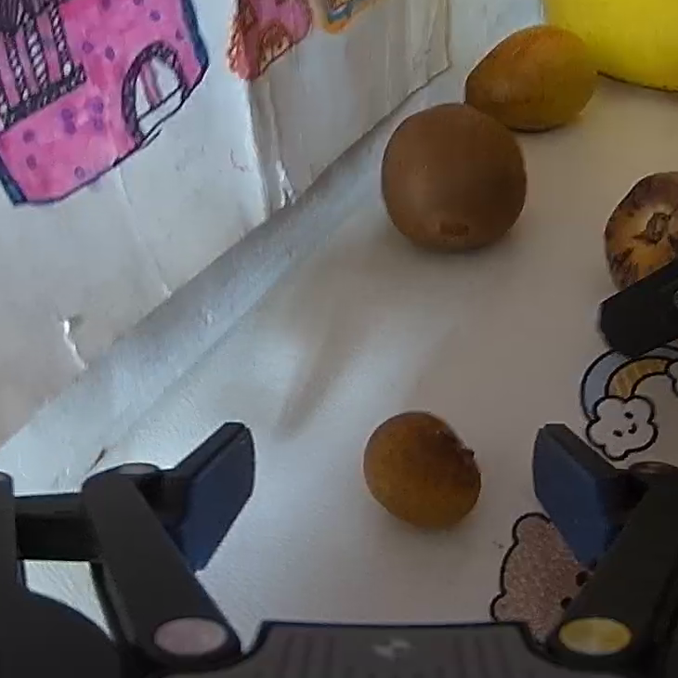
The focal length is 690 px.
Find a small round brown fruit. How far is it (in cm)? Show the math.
Pixel: (420, 466)
Opposite edges: (377, 428), (465, 516)
Span in the image = sqrt((465 - 377)^2 + (516 - 428)^2) = 124 px
Actual span ≈ 3.0 cm
Depth = focal length * actual span / span in the image = 690 * 3.0 / 124 = 16.7 cm
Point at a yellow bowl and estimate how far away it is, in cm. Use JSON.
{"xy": [662, 18], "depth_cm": 33.8}
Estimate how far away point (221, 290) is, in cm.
22.0
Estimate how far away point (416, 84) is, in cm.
33.2
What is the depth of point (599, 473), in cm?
10.0
